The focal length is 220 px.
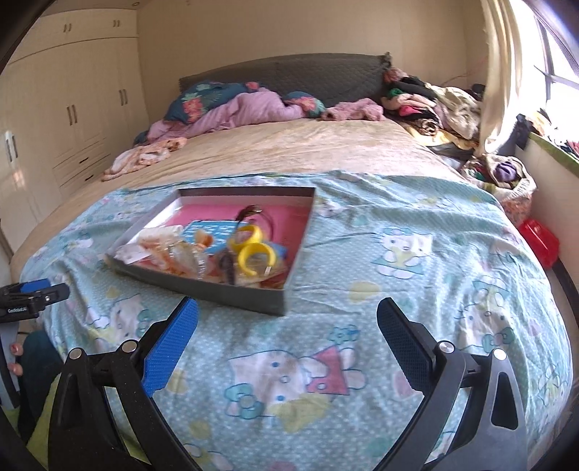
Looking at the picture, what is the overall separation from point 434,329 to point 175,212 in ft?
1.58

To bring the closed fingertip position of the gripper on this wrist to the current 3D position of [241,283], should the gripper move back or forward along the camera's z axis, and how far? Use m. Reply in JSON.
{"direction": "forward", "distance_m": 0.079}

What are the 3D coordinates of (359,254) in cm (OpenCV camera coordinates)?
(9.1, 2.1, 27.2)

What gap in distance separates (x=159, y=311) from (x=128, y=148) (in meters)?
2.84

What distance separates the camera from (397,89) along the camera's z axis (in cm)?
129.0

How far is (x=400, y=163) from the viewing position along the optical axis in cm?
57.1

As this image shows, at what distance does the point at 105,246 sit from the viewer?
14.14 inches

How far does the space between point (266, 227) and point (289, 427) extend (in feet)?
0.91

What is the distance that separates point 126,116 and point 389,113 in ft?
9.45

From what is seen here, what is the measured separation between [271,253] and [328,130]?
979 millimetres

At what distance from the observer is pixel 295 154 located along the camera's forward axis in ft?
2.27

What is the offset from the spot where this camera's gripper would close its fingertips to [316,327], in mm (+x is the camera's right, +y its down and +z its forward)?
(27, 51, 75)

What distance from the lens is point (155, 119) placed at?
2.27m

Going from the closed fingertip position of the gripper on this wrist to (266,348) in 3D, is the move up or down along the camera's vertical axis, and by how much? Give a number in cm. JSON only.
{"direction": "down", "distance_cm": 7.0}

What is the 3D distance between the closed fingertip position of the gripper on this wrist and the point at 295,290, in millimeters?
117

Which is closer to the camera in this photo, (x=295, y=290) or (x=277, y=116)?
(x=295, y=290)

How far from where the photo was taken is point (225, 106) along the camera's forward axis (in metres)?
1.34

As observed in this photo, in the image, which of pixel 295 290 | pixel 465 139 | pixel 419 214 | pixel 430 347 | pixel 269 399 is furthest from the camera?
pixel 465 139

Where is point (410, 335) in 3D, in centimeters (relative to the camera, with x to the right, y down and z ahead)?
(4.9, 3.9, 7.3)

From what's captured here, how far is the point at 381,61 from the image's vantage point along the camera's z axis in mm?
1416

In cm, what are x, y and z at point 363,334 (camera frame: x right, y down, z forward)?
(7.3, 9.2, 18.9)

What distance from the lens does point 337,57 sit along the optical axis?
1.51 meters

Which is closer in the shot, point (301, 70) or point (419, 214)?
point (419, 214)

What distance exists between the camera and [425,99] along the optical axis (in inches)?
45.47

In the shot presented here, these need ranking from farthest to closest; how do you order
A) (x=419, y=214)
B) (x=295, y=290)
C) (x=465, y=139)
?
1. (x=465, y=139)
2. (x=419, y=214)
3. (x=295, y=290)

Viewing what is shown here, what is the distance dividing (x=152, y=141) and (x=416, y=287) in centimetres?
163.8
